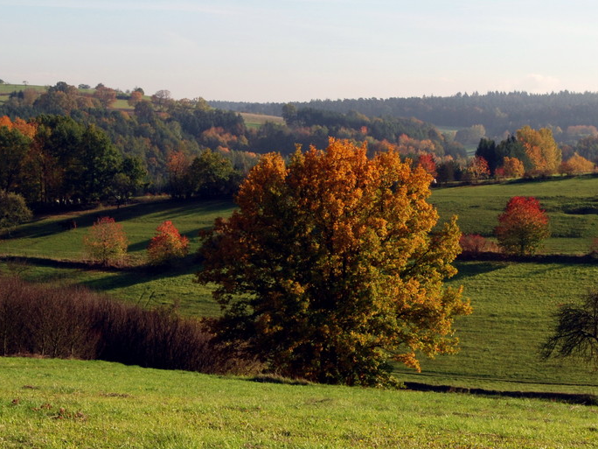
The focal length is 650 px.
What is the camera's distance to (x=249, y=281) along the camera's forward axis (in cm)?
3052

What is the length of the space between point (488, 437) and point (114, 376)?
55.2ft

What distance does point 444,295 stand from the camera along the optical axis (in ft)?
102

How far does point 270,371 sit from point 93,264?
145 feet

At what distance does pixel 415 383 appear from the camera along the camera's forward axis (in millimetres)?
34452

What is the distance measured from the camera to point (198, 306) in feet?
189

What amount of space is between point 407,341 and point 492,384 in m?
9.97

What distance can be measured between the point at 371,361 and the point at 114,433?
19.8 m

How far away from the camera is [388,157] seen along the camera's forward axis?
31.7m

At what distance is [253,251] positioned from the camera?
30.4m

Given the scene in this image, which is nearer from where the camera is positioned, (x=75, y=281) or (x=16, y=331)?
(x=16, y=331)

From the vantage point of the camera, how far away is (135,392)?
20590 mm

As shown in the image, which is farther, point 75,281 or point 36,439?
point 75,281

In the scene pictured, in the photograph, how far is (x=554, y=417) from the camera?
20.2 m

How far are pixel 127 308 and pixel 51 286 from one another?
1369cm

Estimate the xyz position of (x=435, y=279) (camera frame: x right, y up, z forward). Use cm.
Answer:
(652, -263, 3140)

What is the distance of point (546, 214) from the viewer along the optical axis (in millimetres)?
80818

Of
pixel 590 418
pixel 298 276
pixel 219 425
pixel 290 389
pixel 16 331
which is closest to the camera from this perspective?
pixel 219 425

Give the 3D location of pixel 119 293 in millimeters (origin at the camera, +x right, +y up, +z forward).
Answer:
(-17405, -6690, 62368)

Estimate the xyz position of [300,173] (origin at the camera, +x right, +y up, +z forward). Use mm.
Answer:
(52, 2391, 30734)

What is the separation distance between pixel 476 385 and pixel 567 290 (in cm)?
2489

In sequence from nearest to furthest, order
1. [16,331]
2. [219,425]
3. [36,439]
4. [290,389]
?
1. [36,439]
2. [219,425]
3. [290,389]
4. [16,331]

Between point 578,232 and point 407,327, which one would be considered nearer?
point 407,327
